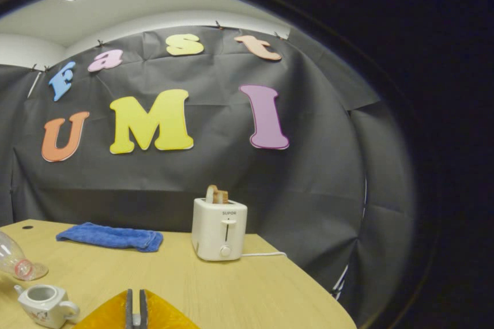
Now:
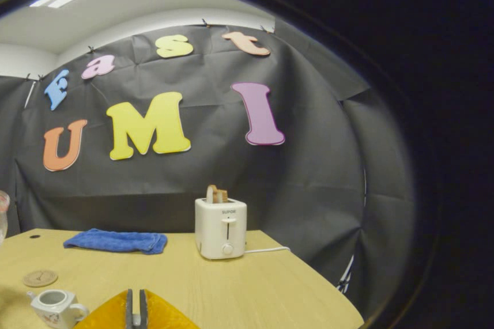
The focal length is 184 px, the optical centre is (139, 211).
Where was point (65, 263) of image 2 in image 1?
[57, 257]
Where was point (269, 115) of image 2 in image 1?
[275, 119]
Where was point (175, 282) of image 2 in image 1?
[170, 281]
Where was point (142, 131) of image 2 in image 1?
[145, 127]
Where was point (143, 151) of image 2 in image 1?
[144, 146]
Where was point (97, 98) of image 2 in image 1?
[102, 91]
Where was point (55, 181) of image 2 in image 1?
[52, 172]
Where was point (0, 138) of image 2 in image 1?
[0, 126]
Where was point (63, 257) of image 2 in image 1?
[55, 250]
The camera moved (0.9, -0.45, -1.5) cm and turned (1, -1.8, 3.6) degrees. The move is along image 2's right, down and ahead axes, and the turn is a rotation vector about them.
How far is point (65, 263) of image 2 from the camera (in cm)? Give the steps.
In image 1: (57, 257)
Lens distortion: too large to triangulate
Depth ≈ 49.5 cm
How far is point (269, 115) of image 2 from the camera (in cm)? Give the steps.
In image 1: (275, 119)
Lens distortion: too large to triangulate
Depth ≈ 43.7 cm
